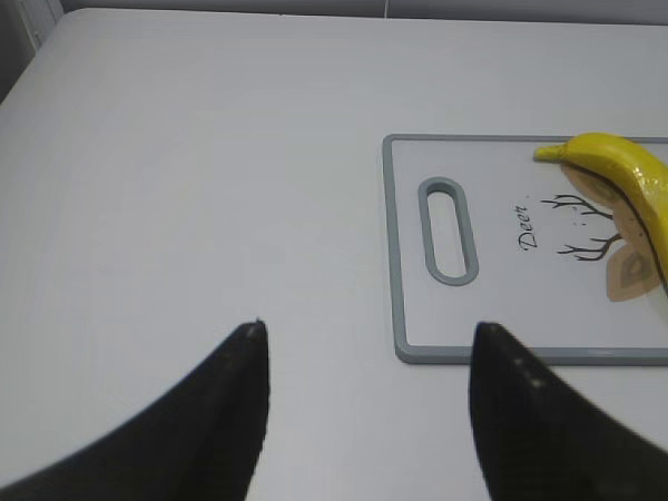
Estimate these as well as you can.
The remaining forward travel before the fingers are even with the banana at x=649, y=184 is 32.3cm.
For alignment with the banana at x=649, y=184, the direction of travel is right.
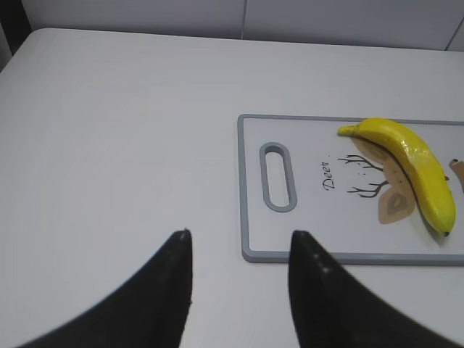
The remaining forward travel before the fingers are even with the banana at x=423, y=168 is 30.0cm.
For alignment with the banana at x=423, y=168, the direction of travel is right.
